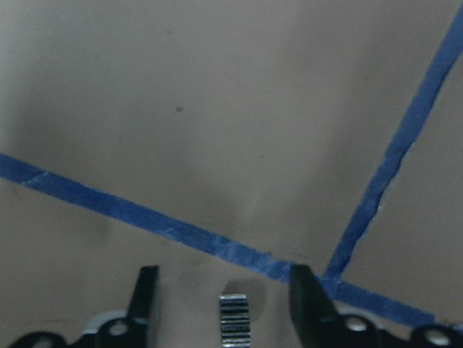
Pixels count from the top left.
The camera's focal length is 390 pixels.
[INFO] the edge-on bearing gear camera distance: 18 centimeters.
